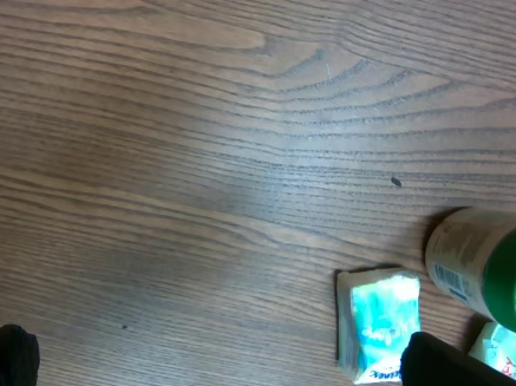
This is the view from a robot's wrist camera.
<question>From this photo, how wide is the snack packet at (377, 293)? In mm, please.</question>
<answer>52 mm</answer>
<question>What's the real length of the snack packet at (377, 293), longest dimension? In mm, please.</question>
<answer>75 mm</answer>
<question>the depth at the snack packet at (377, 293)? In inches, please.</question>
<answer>9.8 in</answer>
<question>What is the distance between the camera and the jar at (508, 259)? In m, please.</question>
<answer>0.201 m</answer>
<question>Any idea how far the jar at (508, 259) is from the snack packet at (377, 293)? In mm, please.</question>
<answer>75 mm</answer>
